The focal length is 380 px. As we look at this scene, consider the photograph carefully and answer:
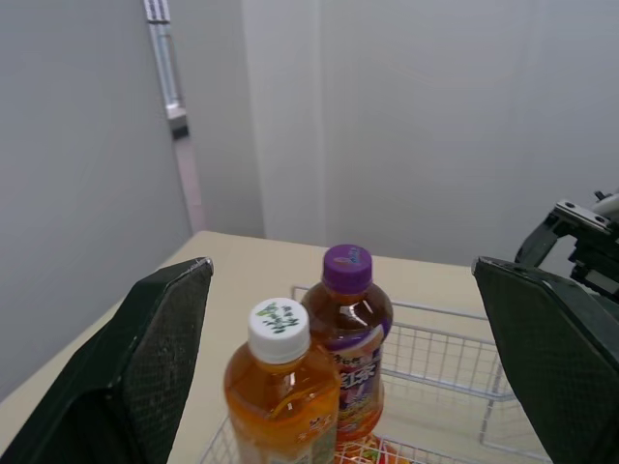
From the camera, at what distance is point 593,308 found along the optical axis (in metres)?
0.066

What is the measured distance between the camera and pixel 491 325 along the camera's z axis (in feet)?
0.310

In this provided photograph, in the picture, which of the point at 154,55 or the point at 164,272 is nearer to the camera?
the point at 164,272

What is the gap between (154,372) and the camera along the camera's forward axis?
6.6cm

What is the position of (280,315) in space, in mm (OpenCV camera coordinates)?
(-14, 40, 185)

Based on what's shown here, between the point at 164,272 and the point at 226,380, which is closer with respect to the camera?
the point at 164,272

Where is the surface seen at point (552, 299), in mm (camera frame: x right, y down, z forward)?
(45, 12, 70)

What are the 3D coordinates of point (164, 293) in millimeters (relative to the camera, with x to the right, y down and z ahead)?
(-28, 11, 73)

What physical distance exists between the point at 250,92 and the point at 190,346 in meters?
0.762

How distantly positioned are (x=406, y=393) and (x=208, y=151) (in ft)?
2.271

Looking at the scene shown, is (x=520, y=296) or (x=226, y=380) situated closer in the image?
(x=520, y=296)

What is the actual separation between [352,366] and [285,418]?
6.3cm

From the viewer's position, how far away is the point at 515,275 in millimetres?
83

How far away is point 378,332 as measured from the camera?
233mm

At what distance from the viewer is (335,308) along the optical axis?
0.759 feet

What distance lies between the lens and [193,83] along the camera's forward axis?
82.8 cm

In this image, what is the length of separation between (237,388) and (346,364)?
0.235 feet

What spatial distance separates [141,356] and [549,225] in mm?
261

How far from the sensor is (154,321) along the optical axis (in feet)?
0.217

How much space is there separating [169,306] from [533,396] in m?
0.074

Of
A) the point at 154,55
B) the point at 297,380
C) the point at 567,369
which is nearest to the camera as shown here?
the point at 567,369

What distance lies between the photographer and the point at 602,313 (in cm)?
6.5

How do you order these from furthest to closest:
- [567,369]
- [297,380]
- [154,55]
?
[154,55] → [297,380] → [567,369]
